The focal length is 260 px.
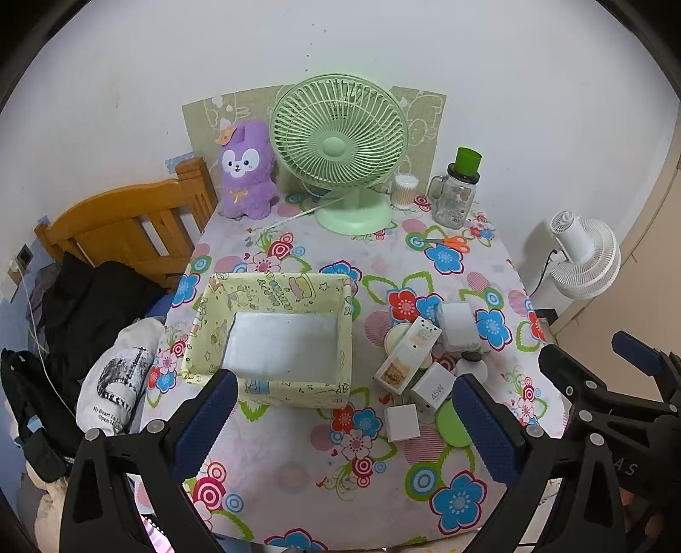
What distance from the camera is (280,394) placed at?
0.263 metres

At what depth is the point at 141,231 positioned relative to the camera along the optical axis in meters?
0.650

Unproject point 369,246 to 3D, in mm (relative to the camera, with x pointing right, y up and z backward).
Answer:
(52, 100, -515)

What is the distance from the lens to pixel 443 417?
31.7 centimetres

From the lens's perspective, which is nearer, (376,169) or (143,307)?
(376,169)

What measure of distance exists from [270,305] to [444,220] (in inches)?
16.63

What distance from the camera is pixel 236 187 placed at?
0.501 metres

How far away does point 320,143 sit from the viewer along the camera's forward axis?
0.336 metres

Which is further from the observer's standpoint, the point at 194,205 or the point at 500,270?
the point at 194,205

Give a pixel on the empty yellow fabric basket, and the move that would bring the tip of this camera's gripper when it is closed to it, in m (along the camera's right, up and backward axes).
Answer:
[297, 393], offset (-0.047, -0.065, -0.125)

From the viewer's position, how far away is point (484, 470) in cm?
26.9

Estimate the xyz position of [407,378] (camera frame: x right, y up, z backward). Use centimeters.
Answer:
(8.6, -10.8, -32.8)

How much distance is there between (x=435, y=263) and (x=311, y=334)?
28.0 centimetres

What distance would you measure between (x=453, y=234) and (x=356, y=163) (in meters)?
0.305

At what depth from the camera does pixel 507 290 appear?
1.504ft

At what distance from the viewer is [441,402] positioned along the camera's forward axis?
31.4 cm

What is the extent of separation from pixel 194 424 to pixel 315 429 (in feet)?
0.906

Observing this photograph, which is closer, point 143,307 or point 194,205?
point 194,205
